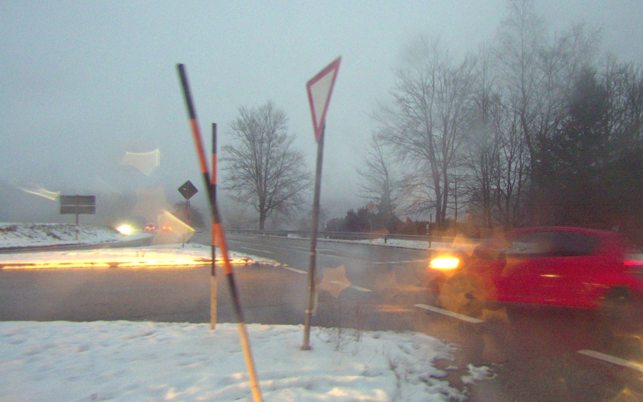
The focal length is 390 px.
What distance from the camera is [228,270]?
33.9 ft

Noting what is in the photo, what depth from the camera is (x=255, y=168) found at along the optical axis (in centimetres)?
4992

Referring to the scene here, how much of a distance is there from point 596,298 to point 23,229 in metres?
30.9

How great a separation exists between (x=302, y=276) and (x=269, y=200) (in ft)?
130

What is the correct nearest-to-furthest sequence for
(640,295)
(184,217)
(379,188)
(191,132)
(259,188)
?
(191,132)
(640,295)
(184,217)
(379,188)
(259,188)

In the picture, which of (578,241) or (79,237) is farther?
(79,237)

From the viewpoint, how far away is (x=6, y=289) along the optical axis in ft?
23.9

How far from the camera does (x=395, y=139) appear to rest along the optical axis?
29499 mm

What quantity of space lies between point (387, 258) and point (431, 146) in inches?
766

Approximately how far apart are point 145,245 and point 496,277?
12891 millimetres

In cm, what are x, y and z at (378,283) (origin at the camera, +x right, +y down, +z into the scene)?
(129, 177, 861)

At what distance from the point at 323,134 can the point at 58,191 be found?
1247 inches

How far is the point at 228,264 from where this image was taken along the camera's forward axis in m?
12.8

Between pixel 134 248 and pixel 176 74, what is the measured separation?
12374 mm

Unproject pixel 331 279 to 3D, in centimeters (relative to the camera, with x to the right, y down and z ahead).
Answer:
(26, 181, 924)

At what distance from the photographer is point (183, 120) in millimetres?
2403

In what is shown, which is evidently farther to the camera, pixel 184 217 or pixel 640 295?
pixel 184 217

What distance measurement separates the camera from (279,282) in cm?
879

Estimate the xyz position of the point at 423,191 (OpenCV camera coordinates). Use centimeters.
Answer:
(818, -72, 3089)

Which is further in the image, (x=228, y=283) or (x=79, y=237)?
(x=79, y=237)

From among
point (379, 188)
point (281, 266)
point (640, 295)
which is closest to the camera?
point (640, 295)

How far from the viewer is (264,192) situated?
49.9m

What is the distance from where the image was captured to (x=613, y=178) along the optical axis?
23399mm
